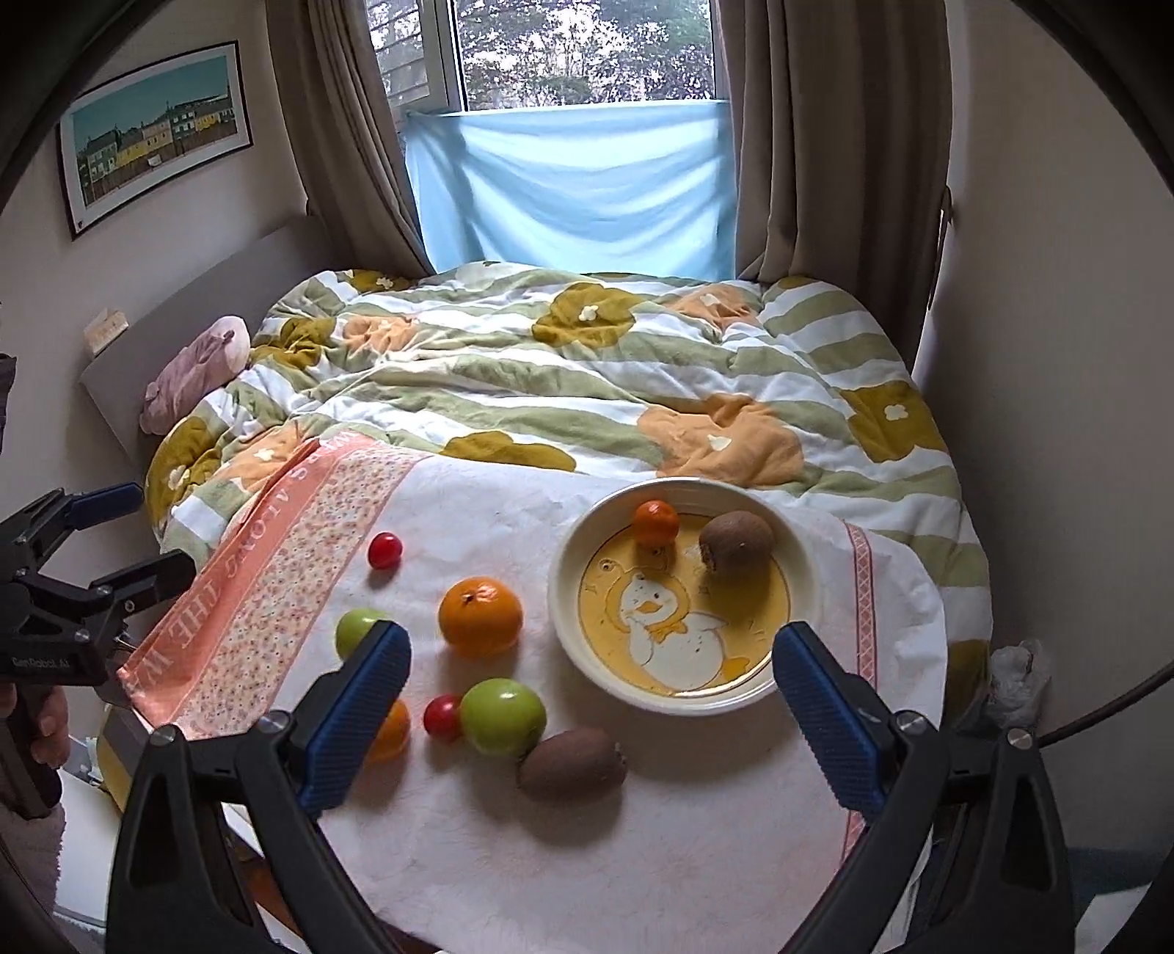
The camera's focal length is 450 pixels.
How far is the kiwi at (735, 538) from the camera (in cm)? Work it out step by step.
Real size ≈ 4.7 cm
Opposite edges: (730, 512), (743, 574)
Size in the image = √((743 - 730)² + (574 - 512)²) = 63 px
Depth = focal length × real size / size in the image = 450 × 4.7 / 63 = 33.6 cm
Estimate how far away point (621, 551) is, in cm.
36.4
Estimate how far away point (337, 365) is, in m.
1.013
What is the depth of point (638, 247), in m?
1.326
